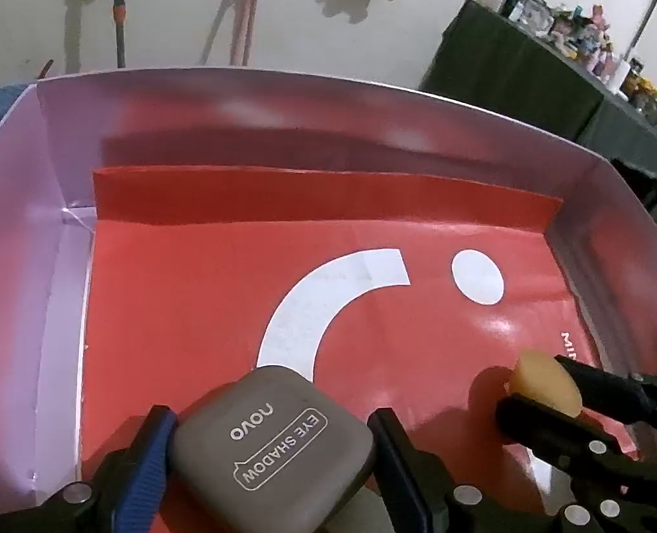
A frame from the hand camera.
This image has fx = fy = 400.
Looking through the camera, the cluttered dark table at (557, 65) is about 94.5 cm away.
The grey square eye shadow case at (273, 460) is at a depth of 9.1 cm.
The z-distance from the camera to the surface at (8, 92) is 20.6 cm.
